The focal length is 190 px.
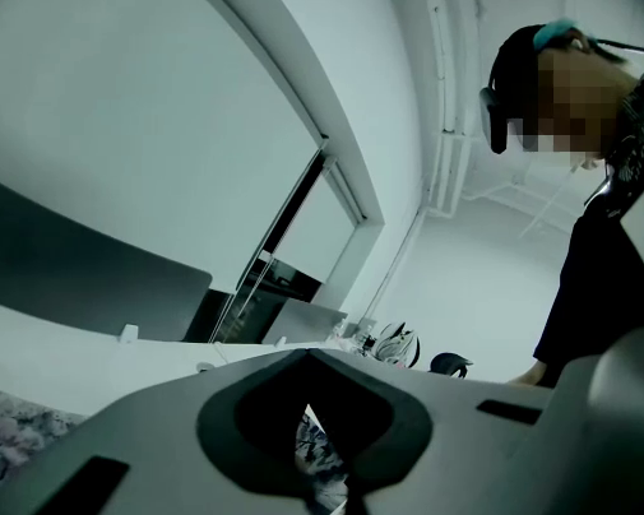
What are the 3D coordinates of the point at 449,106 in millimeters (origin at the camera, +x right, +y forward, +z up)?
(966, 1084, 1109)

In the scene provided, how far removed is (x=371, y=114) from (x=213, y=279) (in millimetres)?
1045

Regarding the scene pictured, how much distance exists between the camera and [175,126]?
14.88 inches

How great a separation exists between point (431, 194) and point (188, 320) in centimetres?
253.2

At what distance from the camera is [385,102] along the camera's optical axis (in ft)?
2.821

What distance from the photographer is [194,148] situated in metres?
0.448

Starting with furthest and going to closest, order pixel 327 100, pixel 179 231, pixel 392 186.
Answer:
pixel 392 186, pixel 327 100, pixel 179 231

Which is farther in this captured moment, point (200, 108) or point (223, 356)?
point (223, 356)

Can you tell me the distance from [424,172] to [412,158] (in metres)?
0.544

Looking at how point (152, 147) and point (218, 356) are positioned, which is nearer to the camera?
point (152, 147)

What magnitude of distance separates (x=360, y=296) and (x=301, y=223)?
0.944 metres

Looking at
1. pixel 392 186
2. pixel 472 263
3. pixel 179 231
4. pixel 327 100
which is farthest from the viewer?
pixel 472 263

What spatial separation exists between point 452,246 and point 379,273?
3.593 feet

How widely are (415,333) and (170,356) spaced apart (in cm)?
161.2

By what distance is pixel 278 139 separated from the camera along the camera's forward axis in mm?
664

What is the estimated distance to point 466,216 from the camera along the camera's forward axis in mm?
2175

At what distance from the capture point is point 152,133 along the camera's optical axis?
338 millimetres

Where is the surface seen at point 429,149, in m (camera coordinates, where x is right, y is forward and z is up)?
(1.030, 1.589, 1.016)

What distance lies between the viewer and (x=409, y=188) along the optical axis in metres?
1.693

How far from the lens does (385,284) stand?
221.6 cm

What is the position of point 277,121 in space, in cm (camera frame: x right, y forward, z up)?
(-15.9, 62.3, 51.3)

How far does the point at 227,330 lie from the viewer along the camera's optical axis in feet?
2.984

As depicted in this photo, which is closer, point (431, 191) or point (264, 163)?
point (264, 163)
